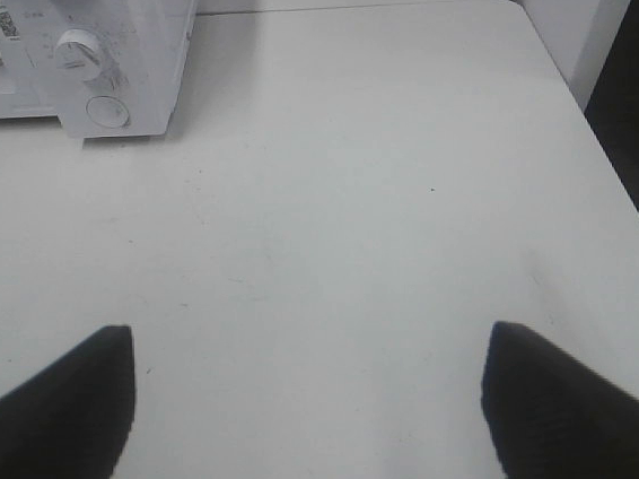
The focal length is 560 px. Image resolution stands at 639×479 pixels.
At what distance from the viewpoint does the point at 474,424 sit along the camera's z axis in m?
0.361

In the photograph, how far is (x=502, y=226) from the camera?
463 millimetres

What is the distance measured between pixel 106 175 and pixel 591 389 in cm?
49.0

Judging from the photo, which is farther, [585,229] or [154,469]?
[585,229]

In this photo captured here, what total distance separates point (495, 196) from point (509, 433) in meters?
0.397

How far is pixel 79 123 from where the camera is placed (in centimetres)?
50.7

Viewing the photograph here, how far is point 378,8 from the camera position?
2.249 feet

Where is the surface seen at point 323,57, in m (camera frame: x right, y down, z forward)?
(0.004, -0.203, 0.623)

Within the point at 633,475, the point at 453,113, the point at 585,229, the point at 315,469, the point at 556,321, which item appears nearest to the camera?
the point at 633,475

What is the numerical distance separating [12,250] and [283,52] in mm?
348

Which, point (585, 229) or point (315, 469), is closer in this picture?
point (315, 469)

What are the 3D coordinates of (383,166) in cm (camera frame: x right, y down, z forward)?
(5.8, -6.6, 51.0)

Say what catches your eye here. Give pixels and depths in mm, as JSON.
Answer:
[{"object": "round white dial", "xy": [80, 53], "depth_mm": 434}, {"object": "white boxy microwave oven", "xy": [140, 37], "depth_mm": 448}, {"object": "round button", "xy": [105, 110], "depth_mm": 496}]

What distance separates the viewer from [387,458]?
350mm

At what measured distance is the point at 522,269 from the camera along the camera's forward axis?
43.6 centimetres

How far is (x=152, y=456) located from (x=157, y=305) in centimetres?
11.0

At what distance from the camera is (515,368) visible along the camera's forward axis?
108 millimetres

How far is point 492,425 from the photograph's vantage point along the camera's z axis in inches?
4.72
